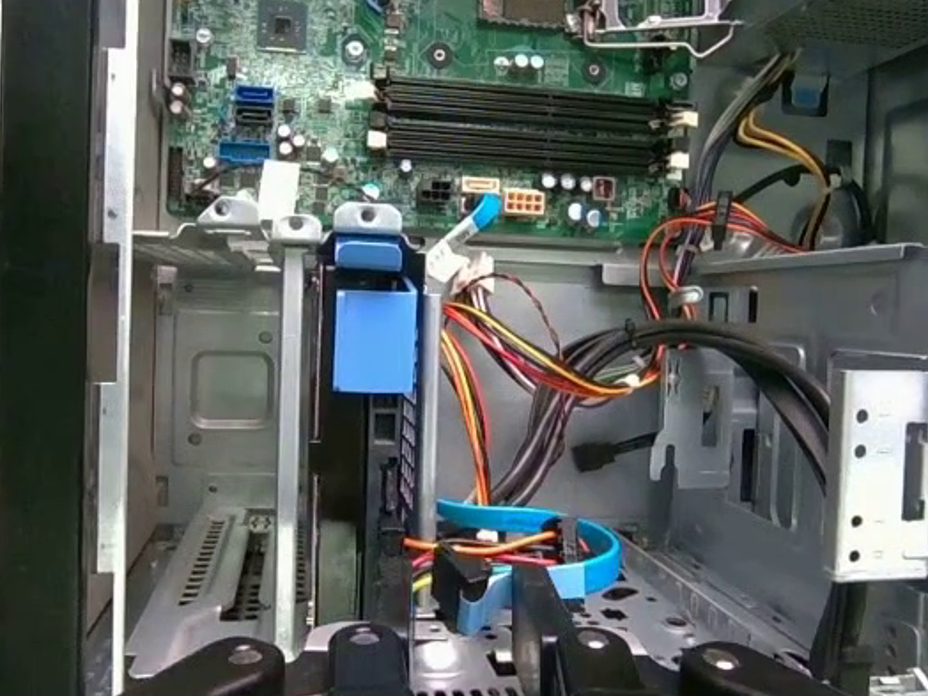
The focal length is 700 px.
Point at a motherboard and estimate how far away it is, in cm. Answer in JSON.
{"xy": [374, 45], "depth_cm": 32.5}
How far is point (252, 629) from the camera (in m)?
0.21
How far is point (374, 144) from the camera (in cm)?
30.3
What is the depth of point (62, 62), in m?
0.15
